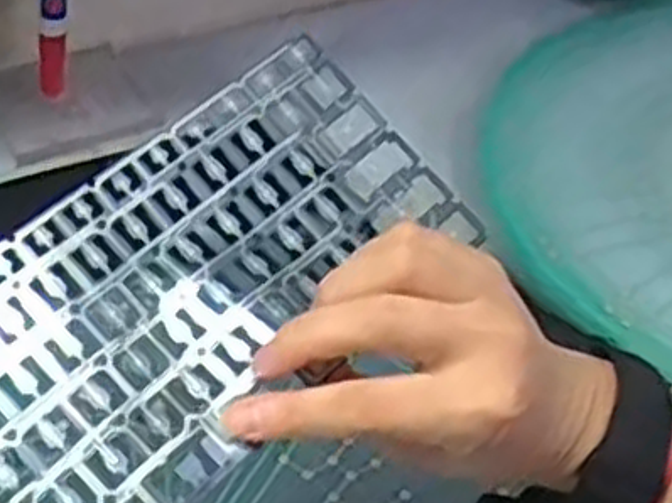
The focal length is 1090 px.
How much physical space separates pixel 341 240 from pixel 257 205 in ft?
0.109

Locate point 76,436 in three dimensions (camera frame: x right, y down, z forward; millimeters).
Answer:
(-81, 58, 334)

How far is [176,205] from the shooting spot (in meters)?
0.383

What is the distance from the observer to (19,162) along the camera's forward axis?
23.20 inches

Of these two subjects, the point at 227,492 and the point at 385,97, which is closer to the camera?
the point at 227,492

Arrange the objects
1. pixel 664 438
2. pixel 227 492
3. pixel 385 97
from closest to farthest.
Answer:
pixel 664 438 → pixel 227 492 → pixel 385 97

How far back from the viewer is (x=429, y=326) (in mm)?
343

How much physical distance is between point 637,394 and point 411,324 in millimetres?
113

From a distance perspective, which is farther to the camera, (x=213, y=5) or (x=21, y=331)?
(x=213, y=5)

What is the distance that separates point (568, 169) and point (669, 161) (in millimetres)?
63

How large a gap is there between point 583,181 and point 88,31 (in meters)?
0.324

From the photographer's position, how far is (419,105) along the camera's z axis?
71.7 centimetres

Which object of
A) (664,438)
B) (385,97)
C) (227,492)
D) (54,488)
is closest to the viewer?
(54,488)

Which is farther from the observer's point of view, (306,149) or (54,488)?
(306,149)

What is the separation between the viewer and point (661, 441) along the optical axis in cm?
39.6

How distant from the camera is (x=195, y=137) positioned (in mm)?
391

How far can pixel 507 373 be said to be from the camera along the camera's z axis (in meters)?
0.345

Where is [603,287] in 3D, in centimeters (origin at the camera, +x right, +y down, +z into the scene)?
(12.5, 1.7, 52.3)

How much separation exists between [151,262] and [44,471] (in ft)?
0.268

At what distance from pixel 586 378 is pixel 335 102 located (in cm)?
13.7

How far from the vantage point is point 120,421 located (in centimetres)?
34.1

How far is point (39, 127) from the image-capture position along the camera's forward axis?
1.975 feet

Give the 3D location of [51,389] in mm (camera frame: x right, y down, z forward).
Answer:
(-89, 43, 337)
